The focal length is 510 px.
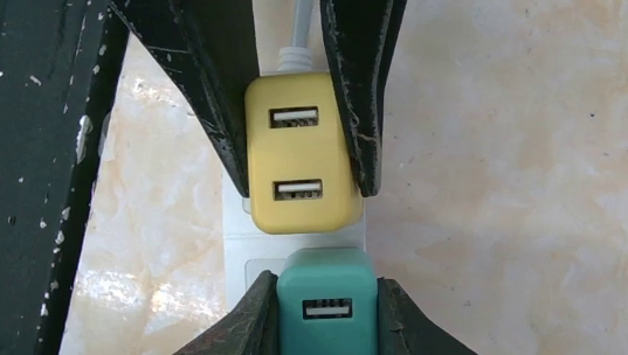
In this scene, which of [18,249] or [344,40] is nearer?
[344,40]

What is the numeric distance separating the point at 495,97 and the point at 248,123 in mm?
115

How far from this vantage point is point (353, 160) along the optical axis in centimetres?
12.7

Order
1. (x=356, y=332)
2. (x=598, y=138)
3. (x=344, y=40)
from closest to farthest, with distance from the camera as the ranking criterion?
(x=344, y=40) < (x=356, y=332) < (x=598, y=138)

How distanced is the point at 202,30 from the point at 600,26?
166 millimetres

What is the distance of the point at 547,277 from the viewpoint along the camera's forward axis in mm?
195

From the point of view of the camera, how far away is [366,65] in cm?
10.5

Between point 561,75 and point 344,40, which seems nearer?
point 344,40

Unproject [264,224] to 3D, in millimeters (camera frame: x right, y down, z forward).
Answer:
(-12, 12, 126)

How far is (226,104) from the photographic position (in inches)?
4.67

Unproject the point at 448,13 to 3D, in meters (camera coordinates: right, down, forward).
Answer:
(0.053, -0.064, 0.201)

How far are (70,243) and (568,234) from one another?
0.200 metres

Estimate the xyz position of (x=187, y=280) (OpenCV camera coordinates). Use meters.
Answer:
(-0.050, 0.042, 0.204)

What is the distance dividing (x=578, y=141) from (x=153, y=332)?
0.612ft

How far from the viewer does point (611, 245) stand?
0.194 meters

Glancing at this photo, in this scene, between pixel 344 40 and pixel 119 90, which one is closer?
pixel 344 40

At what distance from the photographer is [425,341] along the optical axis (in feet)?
0.300

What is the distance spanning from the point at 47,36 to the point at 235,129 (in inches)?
4.96

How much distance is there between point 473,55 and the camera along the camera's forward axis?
7.86 inches

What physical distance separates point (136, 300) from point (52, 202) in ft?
0.166

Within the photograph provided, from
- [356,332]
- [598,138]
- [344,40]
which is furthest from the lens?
[598,138]

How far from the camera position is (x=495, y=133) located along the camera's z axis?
198 mm

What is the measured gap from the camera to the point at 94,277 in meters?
0.206
